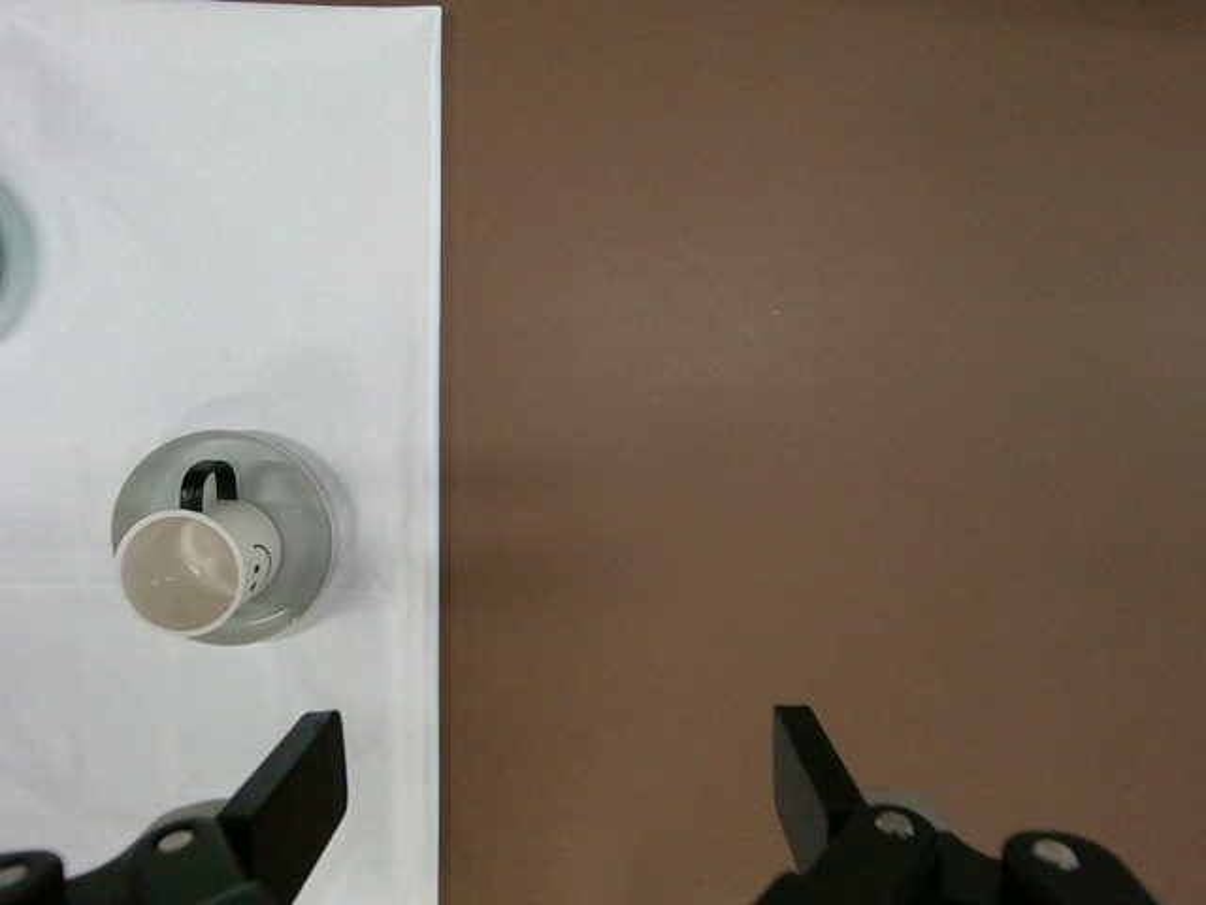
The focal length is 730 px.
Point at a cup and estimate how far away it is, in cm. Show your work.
Position in the image: (195, 560)
Edge pixels: (157, 513), (245, 601)
Span in pixels = sqrt((245 - 157)^2 + (601 - 513)^2) = 124 px
Real span ≈ 9.6 cm
Depth = focal length * real span / span in pixels = 730 * 9.6 / 124 = 56.5 cm
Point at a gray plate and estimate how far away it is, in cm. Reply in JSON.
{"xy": [274, 481], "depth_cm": 61.4}
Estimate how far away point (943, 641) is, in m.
0.651
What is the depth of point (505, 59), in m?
0.590
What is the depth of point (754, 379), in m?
0.623
